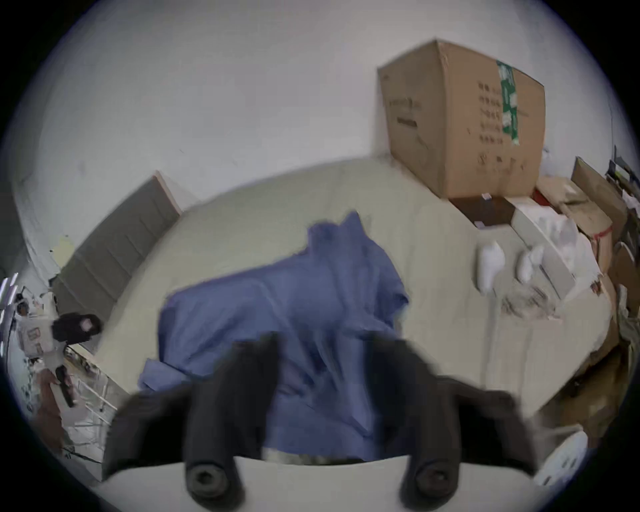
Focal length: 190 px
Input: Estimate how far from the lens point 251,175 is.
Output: Roughly 41.6 inches from the viewpoint.
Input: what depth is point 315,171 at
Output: It's roughly 36.6 inches from the lens.
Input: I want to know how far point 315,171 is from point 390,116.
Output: Somewhere around 19.8 inches.
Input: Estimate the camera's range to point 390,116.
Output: Somewhere near 29.4 inches.
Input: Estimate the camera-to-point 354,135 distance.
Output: I'd say 35.7 inches.
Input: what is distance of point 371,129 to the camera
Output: Point 371,129 sits about 34.6 inches away.
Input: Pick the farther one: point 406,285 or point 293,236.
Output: Point 293,236 lies farther out.
